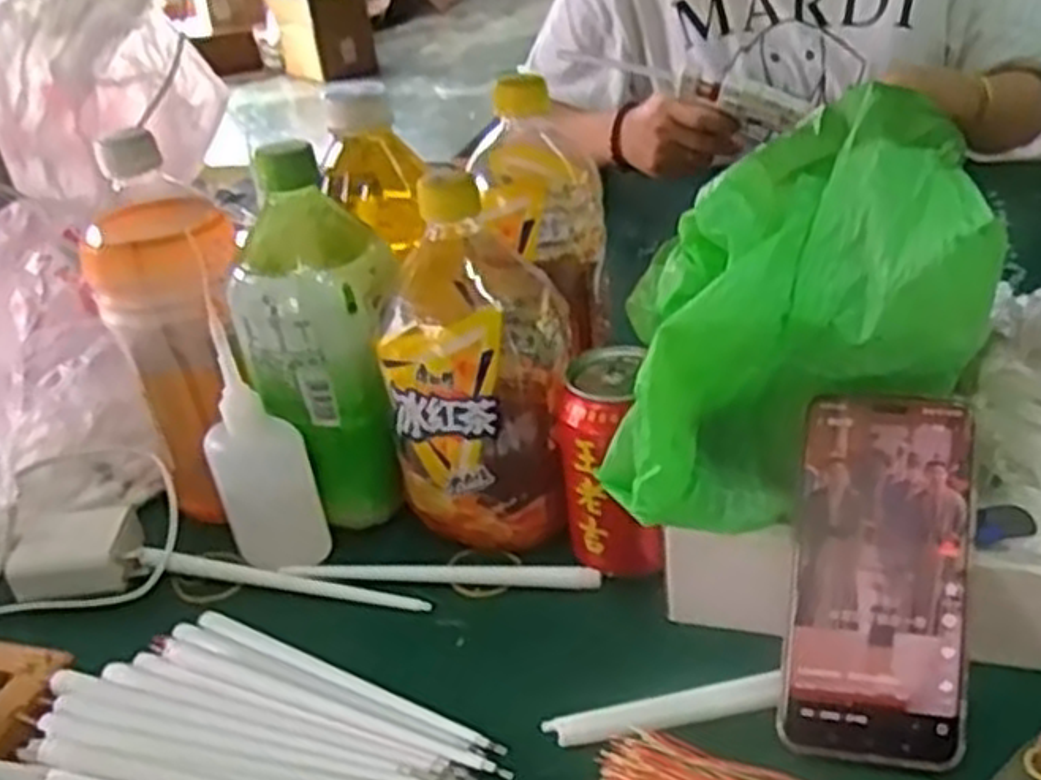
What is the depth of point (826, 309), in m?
0.397
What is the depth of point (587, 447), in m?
0.522
